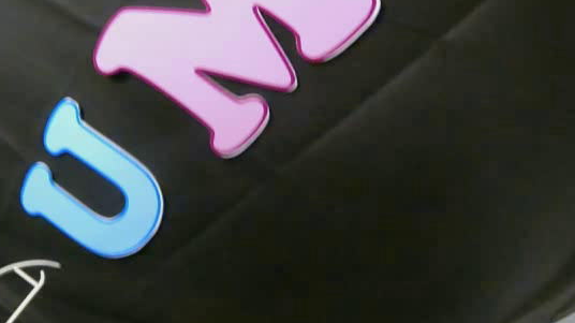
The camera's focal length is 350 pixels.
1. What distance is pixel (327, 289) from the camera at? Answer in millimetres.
612 millimetres
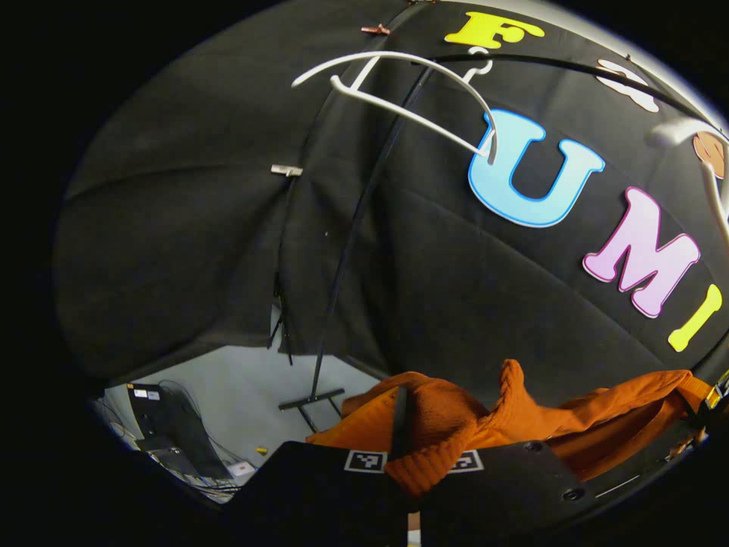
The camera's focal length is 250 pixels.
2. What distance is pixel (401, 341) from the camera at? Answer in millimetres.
924 millimetres
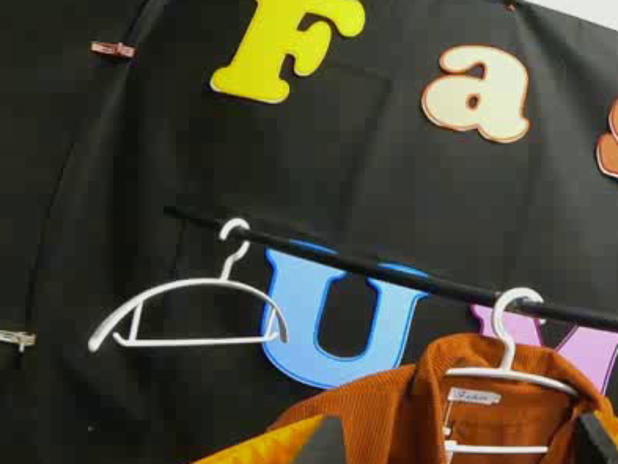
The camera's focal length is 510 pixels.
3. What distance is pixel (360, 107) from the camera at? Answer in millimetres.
1008 millimetres
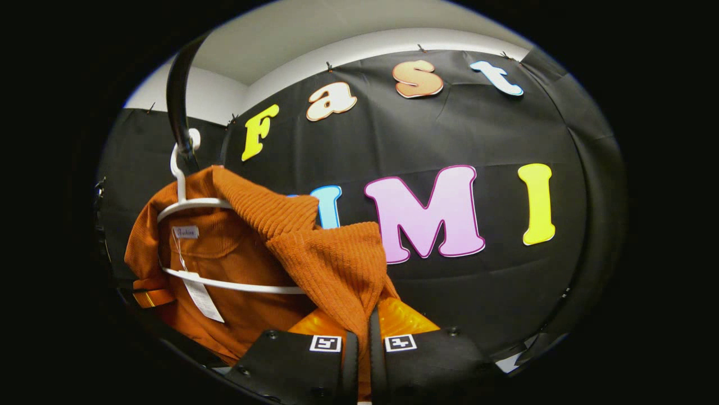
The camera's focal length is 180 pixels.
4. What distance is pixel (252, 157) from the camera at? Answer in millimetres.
743 millimetres
